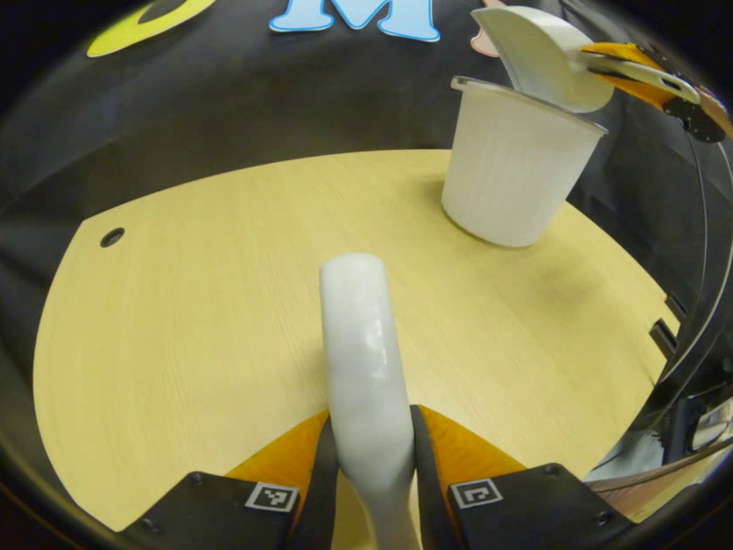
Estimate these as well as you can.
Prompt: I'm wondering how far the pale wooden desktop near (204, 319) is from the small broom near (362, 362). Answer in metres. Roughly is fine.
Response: 0.23 meters

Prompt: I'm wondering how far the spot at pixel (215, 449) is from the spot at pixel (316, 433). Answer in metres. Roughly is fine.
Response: 0.15 meters

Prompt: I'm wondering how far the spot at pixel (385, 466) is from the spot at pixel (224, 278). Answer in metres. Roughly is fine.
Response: 0.30 meters

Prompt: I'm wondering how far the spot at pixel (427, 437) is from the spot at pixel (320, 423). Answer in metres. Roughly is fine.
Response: 0.06 meters

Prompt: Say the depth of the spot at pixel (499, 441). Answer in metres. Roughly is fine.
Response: 0.20 meters

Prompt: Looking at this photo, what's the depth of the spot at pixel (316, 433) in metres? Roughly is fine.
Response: 0.11 meters

